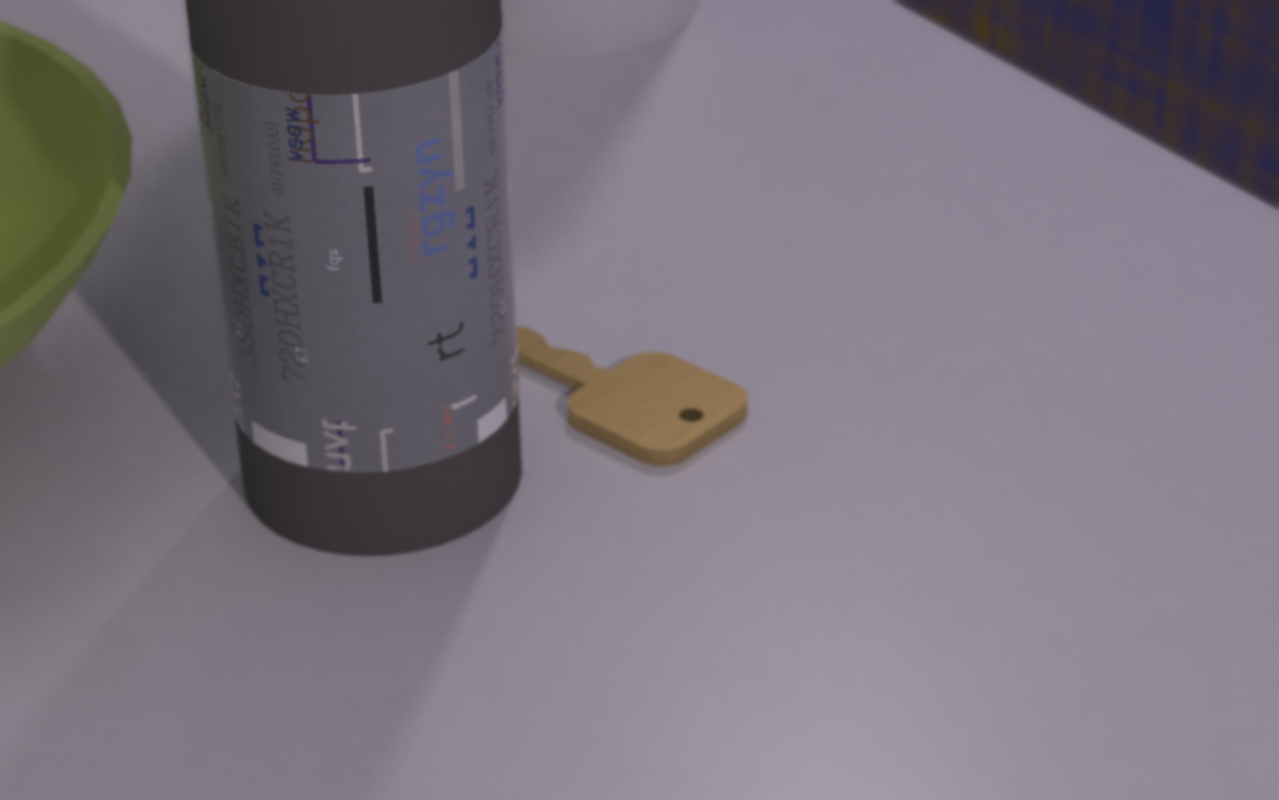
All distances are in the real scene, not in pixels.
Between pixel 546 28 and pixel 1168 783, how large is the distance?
23.6 centimetres

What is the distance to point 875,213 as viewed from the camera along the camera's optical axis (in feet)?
1.463

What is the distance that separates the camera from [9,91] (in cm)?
42.8

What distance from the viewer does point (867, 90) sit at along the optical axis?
1.601 feet

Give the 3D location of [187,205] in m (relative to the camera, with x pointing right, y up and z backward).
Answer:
(-0.083, 0.036, -0.451)

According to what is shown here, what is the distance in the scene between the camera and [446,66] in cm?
32.4

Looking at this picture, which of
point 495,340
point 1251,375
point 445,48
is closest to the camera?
point 445,48

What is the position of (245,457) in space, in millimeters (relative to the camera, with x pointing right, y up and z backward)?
(-58, -8, -365)

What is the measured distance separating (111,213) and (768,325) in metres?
0.110

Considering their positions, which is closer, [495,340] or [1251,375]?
[495,340]

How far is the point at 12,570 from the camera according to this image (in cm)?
35.9

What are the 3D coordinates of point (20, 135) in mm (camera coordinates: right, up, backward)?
(-106, 45, -424)

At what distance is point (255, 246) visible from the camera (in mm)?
337

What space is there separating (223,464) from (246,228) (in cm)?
5.7

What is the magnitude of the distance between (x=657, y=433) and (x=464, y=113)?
7.2 cm

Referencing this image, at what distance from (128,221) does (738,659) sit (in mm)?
165

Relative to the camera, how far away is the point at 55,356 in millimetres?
408

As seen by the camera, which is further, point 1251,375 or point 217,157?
point 1251,375

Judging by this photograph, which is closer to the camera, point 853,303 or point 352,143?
point 352,143

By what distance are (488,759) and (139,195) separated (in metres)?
0.172

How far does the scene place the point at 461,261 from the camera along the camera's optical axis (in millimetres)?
341

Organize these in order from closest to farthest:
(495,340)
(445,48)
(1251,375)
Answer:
(445,48) < (495,340) < (1251,375)

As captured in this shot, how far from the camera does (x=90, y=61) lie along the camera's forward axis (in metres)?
0.503
